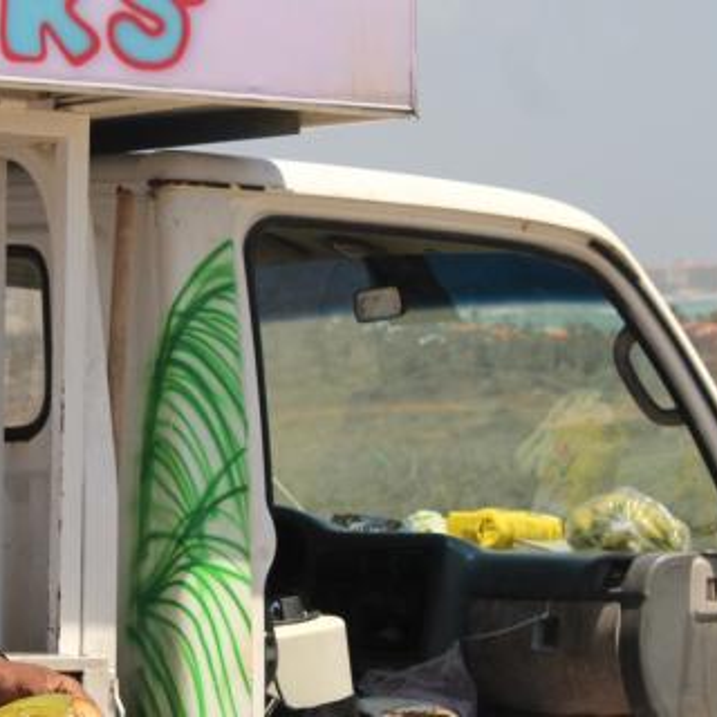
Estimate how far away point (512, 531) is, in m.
6.207
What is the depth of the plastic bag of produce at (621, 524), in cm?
604.3
